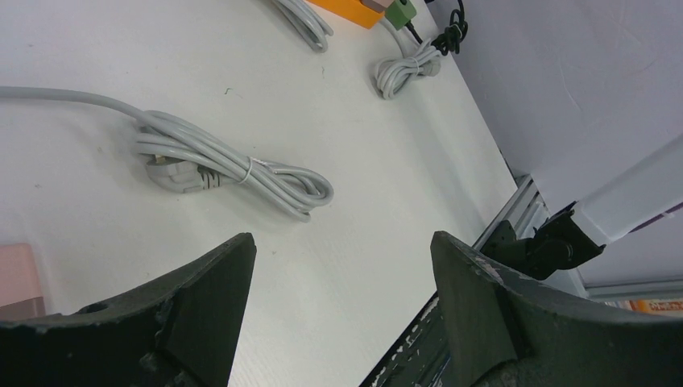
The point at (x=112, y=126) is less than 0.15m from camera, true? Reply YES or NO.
NO.
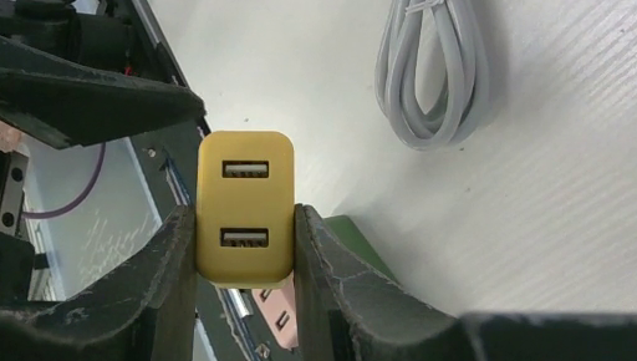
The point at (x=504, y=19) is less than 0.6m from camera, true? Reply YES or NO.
YES.
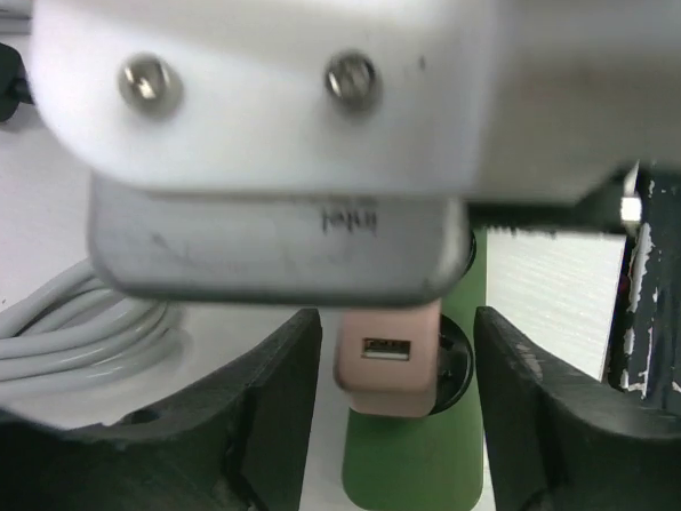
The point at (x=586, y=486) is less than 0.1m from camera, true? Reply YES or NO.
YES.
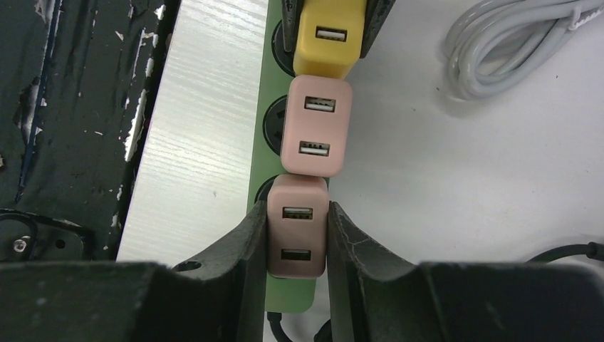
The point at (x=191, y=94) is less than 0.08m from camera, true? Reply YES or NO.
NO.
